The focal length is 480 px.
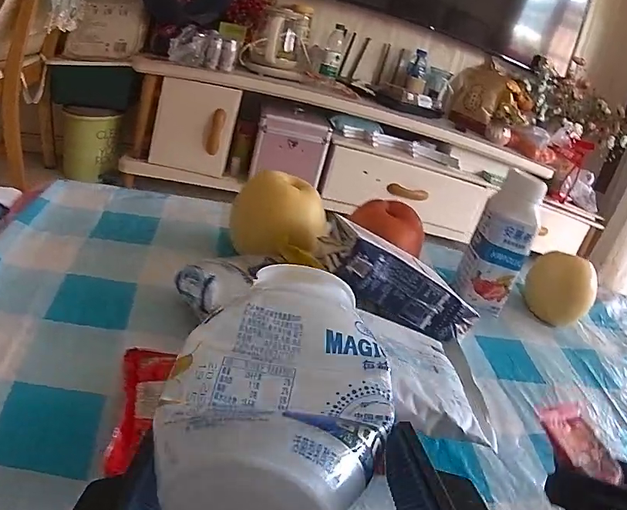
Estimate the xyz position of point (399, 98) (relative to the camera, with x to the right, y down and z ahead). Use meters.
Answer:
(0.278, -0.508, 1.453)

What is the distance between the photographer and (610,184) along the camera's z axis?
1.675m

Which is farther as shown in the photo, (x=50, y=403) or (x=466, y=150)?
(x=466, y=150)

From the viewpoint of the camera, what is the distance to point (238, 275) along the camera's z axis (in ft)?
0.987

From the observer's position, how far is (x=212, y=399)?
100 millimetres

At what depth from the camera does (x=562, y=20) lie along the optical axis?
154.2cm

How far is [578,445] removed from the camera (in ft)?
0.596

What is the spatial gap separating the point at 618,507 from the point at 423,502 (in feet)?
0.409

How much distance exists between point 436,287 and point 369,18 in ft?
4.977

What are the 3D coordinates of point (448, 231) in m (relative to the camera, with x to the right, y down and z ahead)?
(0.480, -0.089, 1.640)

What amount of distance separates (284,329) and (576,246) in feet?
6.419

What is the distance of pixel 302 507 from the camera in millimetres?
87

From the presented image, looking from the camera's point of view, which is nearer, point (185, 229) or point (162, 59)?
point (185, 229)

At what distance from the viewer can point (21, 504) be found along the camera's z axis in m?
0.158

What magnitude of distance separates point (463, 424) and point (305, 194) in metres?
0.213

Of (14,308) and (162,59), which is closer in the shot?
(14,308)

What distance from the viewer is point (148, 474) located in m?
0.086

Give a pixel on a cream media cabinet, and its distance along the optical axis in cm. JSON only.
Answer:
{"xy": [364, 176], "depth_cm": 150.6}
